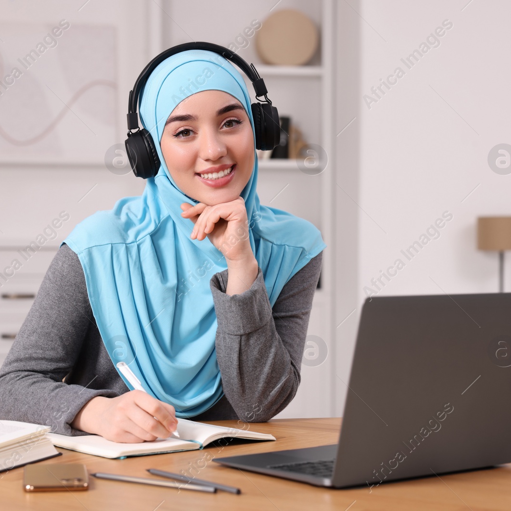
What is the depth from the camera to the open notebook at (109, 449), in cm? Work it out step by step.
Edge pixels: (48, 433), (274, 439)
Actual size across the line of sight ≈ 32.9 cm
Size in the image = √((274 − 48)² + (439 − 433)²) = 226 px
Focal length ≈ 680 px
Depth = focal length × actual size / size in the image = 680 × 32.9 / 226 = 99.0 cm
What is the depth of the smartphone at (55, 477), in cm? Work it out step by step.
Edge pixels: (23, 477), (88, 476)
Actual size across the line of sight ≈ 7.7 cm
Size in the image = √((88 − 23)² + (477 − 476)²) = 65 px
Depth = focal length × actual size / size in the image = 680 × 7.7 / 65 = 80.6 cm
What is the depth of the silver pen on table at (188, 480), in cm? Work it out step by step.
Edge pixels: (146, 469), (240, 491)
Actual size across the line of sight ≈ 11.4 cm
Size in the image = √((240 − 146)² + (491 − 469)²) = 97 px
Depth = focal length × actual size / size in the image = 680 × 11.4 / 97 = 79.9 cm
